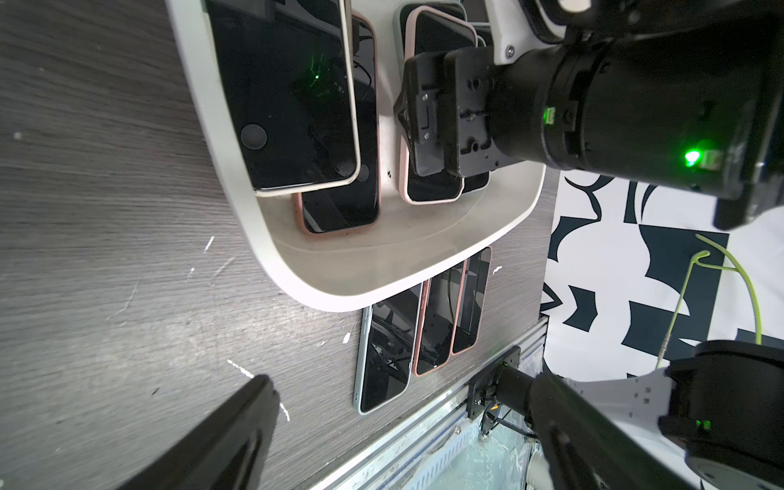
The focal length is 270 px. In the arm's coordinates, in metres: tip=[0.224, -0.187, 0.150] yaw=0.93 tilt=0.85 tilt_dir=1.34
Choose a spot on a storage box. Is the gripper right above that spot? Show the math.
Storage box: at (321, 292)
Where the gripper would land: (254, 291)
Offset right in the picture ≈ 0.005 m
Offset up in the picture ≈ 0.019 m
Picture right, in the arm's axes = (cos(yaw), sin(yaw)) = (cos(0.93), sin(0.93)) = (0.598, 0.802)
Picture up, in the arm's axes = (-sin(yaw), cos(yaw)) = (-0.802, 0.598)
Move = offset right × picture right + offset up × picture up = 0.005 × (0.598, 0.802) + 0.019 × (-0.802, 0.598) = (-0.012, 0.015) m
New position = tip + move = (0.224, -0.187) + (-0.012, 0.015) = (0.212, -0.172) m
Length of the move = √((-0.012)² + 0.015²) = 0.019 m
Lined up (within 0.02 m)? 0.019 < 0.02, so yes
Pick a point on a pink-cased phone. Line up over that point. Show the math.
Pink-cased phone: at (428, 187)
Where the gripper would land: (254, 291)
Offset right in the picture ≈ 0.155 m
Offset up in the picture ≈ 0.066 m
Picture right, in the arm's axes = (cos(yaw), sin(yaw)) = (cos(0.93), sin(0.93)) = (0.598, 0.802)
Picture up, in the arm's axes = (-sin(yaw), cos(yaw)) = (-0.802, 0.598)
Move = offset right × picture right + offset up × picture up = 0.155 × (0.598, 0.802) + 0.066 × (-0.802, 0.598) = (0.040, 0.164) m
New position = tip + move = (0.224, -0.187) + (0.040, 0.164) = (0.264, -0.023) m
Length of the move = √(0.040² + 0.164²) = 0.169 m
Lined up before moving (within 0.02 m)? 0.169 ≥ 0.02, so no
